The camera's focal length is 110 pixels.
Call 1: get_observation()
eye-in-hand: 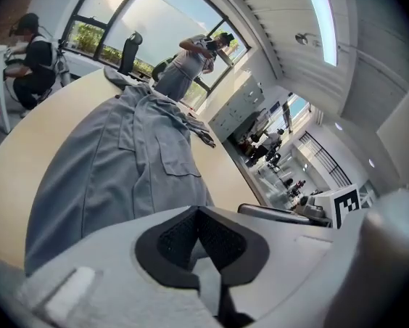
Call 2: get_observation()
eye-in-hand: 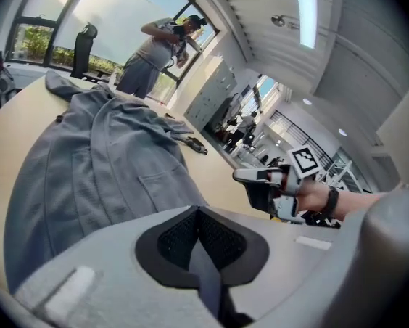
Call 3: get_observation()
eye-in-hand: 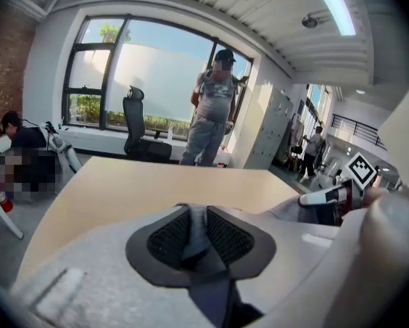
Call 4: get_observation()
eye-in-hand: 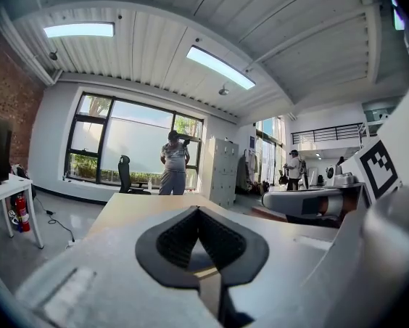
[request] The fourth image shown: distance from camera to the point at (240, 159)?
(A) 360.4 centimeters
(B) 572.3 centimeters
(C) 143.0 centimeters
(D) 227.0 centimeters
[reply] (A) 360.4 centimeters
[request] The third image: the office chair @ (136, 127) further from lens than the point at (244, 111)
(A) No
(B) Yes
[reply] (A) No
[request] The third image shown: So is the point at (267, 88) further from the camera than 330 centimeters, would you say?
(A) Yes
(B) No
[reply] (B) No
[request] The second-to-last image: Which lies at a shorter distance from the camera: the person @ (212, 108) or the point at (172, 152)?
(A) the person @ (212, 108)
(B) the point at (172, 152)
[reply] (A) the person @ (212, 108)
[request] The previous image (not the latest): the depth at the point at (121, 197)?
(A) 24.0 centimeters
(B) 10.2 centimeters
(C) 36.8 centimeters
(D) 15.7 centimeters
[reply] (A) 24.0 centimeters
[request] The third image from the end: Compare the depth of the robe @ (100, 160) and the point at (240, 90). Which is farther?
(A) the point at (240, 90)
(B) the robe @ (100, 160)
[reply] (A) the point at (240, 90)
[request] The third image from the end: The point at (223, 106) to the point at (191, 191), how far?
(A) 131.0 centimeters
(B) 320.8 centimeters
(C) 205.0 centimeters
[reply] (B) 320.8 centimeters
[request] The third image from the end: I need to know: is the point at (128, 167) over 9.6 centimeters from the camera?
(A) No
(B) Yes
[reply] (B) Yes
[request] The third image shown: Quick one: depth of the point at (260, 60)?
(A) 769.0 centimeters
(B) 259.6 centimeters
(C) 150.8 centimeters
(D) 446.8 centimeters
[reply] (C) 150.8 centimeters
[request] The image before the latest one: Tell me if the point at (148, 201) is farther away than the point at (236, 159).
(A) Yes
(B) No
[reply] (B) No
